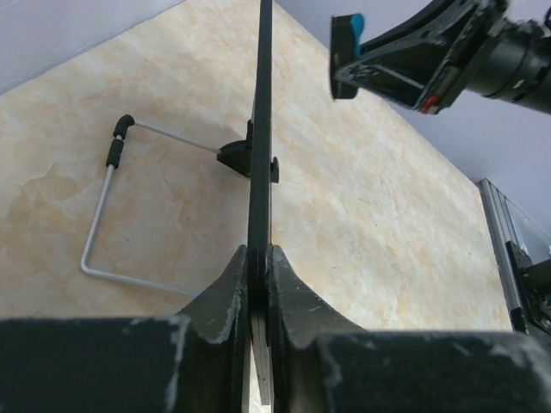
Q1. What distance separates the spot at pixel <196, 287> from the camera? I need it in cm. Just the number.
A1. 29.5

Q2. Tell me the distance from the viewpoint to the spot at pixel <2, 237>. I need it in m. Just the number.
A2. 0.228

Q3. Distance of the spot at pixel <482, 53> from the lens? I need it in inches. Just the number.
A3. 11.3

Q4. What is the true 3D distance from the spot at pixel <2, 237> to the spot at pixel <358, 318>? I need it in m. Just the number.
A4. 0.325

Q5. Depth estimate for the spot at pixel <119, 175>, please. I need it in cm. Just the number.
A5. 30.6

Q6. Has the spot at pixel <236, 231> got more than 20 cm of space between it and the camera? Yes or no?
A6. yes

